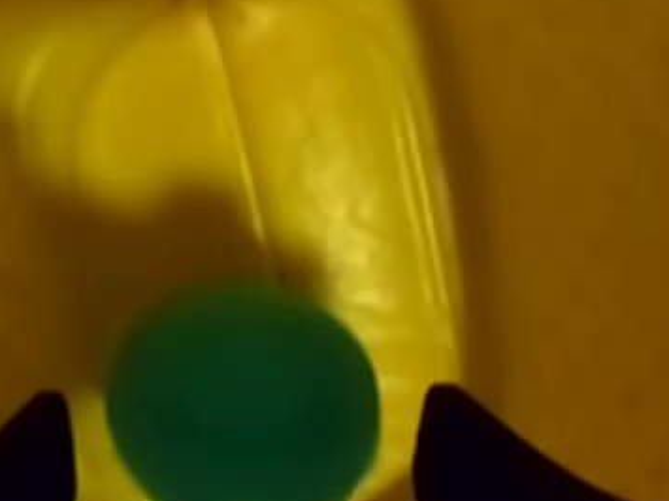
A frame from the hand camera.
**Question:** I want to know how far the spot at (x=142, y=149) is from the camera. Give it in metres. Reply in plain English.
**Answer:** In camera coordinates, the spot at (x=142, y=149) has a depth of 0.199 meters.

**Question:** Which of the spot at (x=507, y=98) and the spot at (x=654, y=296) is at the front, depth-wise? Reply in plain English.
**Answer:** In the depth comparison of the spot at (x=507, y=98) and the spot at (x=654, y=296), the closer one is the spot at (x=654, y=296).

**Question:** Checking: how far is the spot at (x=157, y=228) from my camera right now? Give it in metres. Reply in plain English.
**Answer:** The camera sees the spot at (x=157, y=228) at a depth of 0.203 meters.

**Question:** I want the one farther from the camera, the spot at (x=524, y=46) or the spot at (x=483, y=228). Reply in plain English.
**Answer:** When the spot at (x=524, y=46) and the spot at (x=483, y=228) are compared by camera distance, the farther is the spot at (x=483, y=228).

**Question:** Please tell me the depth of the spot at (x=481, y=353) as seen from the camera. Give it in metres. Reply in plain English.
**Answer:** In camera coordinates, the spot at (x=481, y=353) has a depth of 0.222 meters.

